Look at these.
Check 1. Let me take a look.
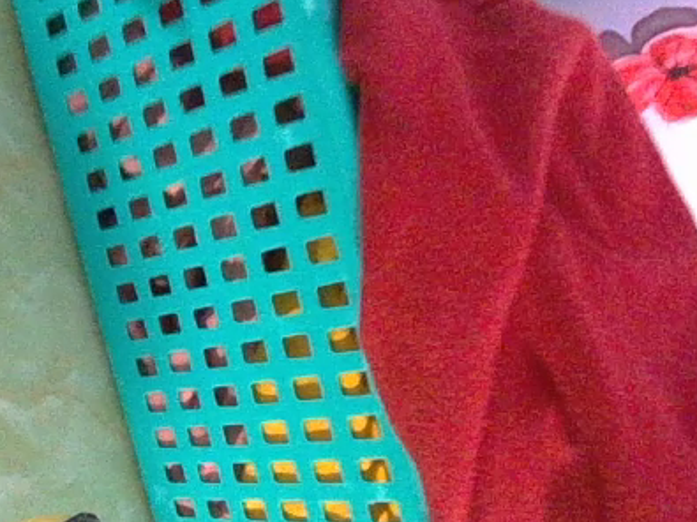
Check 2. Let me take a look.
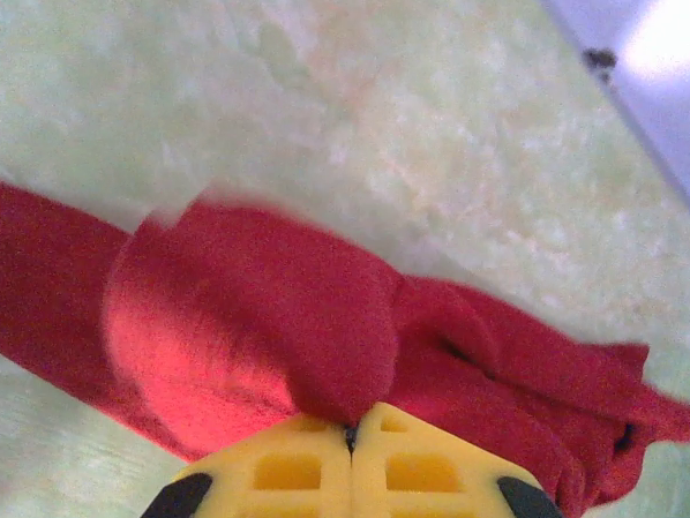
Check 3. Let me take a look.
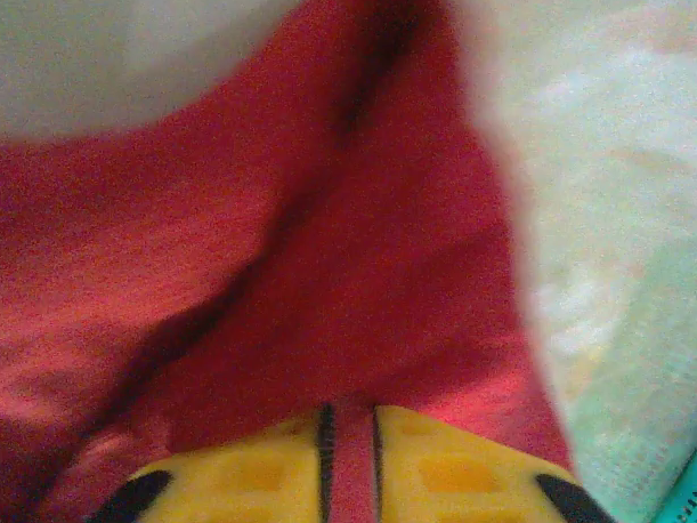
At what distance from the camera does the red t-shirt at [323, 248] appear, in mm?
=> 91 millimetres
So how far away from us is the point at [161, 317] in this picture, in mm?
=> 79 millimetres
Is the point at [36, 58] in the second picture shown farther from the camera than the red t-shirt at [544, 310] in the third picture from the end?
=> Yes
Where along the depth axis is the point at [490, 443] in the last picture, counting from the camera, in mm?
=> 72 millimetres
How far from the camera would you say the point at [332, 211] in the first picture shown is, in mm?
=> 152 millimetres
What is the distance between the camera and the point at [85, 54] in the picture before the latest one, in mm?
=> 227 millimetres
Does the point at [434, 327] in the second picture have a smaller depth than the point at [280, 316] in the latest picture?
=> No
